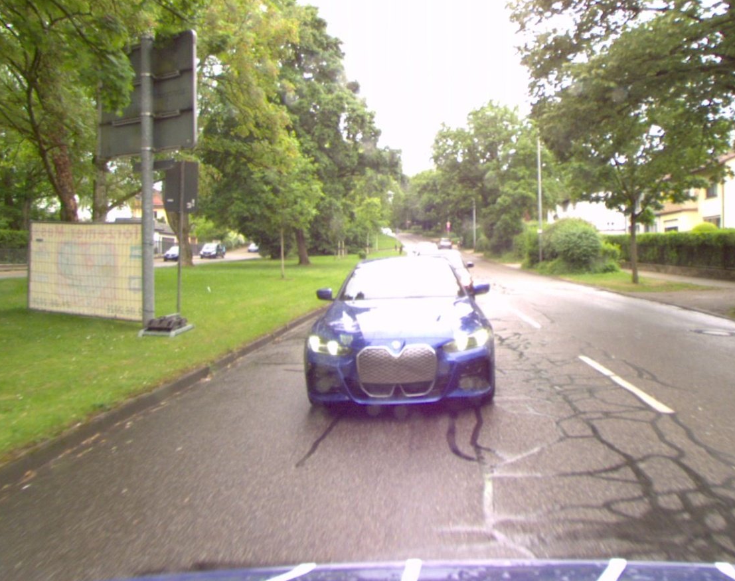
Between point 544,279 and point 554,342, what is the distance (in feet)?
56.3

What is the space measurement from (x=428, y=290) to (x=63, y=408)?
13.8ft

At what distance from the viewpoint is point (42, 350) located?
30.6 ft

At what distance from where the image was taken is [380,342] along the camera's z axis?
553 centimetres

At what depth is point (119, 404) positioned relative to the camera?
6531 millimetres

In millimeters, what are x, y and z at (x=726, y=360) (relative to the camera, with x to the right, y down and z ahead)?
(5141, 992, 8278)

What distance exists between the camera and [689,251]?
24.8m

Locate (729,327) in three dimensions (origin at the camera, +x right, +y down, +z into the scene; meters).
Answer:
(7.32, 0.73, 11.63)

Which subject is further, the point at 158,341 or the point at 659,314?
the point at 659,314

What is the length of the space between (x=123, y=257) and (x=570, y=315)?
30.8 feet

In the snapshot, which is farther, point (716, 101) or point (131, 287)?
point (716, 101)

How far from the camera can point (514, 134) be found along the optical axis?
1906 inches

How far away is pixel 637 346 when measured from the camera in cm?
928

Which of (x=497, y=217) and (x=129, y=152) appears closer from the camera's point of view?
(x=129, y=152)

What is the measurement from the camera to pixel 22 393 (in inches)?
274

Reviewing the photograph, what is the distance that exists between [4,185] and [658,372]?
167 ft

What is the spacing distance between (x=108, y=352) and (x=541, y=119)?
11665mm

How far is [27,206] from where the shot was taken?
4796cm

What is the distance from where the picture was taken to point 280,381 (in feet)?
26.7

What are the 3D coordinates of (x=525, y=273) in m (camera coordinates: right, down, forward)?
(8.35, -0.87, 30.76)

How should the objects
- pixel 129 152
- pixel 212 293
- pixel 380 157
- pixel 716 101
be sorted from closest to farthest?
pixel 129 152 < pixel 716 101 < pixel 212 293 < pixel 380 157

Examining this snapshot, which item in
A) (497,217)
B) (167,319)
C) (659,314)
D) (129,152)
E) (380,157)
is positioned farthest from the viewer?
(497,217)

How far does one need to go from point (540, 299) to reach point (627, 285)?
20.7 ft
